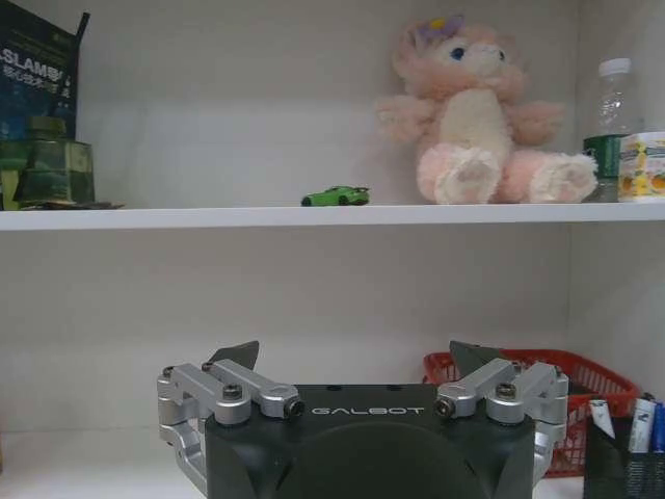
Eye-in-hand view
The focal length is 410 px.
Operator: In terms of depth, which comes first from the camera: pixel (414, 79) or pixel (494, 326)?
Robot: I'd say pixel (414, 79).
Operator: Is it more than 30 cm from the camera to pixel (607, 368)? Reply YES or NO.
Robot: YES
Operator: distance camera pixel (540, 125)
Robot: Depth: 52.8 cm.
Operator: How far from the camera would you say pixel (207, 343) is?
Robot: It's about 64.7 cm away.
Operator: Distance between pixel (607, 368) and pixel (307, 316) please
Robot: Roughly 44.0 cm.
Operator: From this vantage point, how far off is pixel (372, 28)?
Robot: The camera is 61.1 cm from pixel (372, 28).
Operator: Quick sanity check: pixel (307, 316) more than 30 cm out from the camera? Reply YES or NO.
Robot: YES
